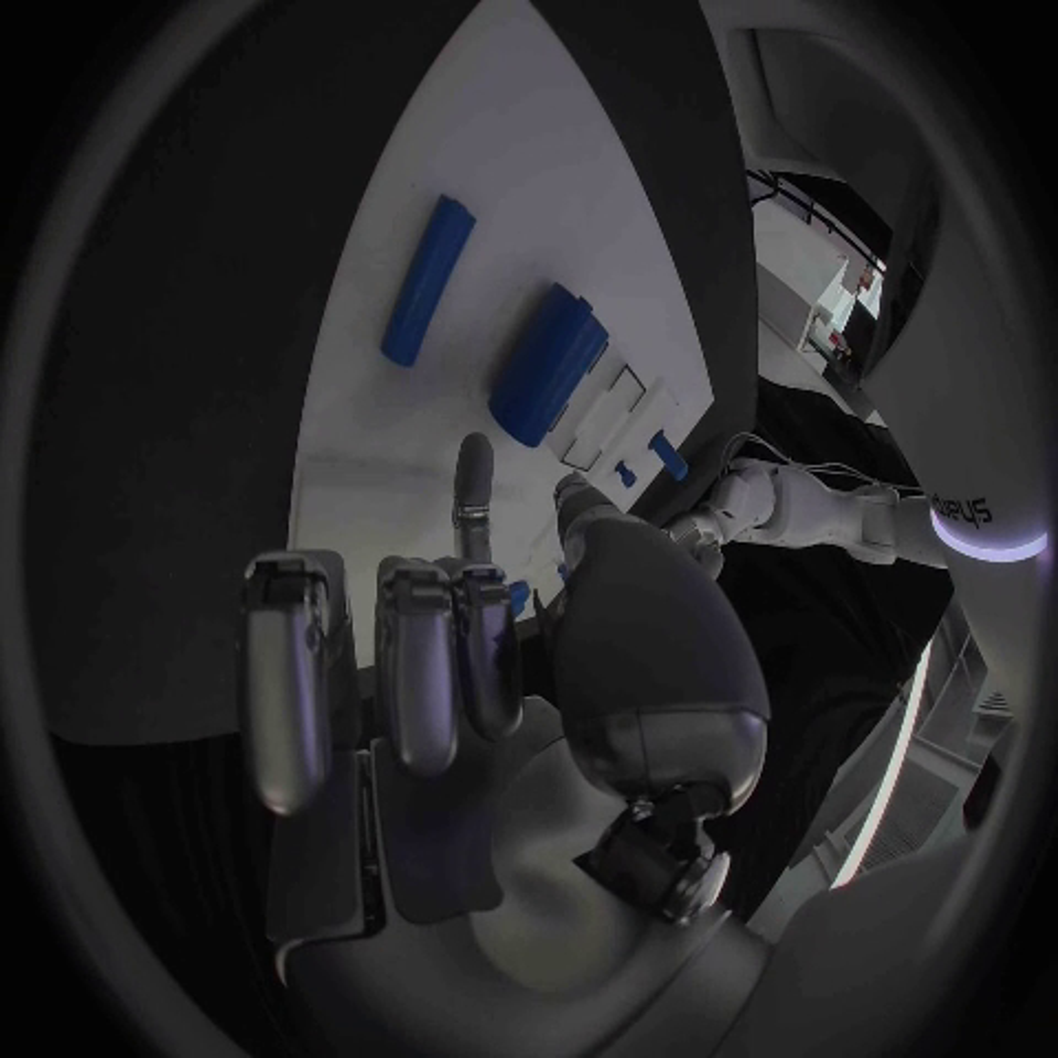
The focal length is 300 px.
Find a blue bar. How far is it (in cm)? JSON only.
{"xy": [563, 340], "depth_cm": 11.9}
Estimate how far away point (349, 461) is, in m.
0.128
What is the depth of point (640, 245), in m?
0.130
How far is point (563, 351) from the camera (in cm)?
12.1
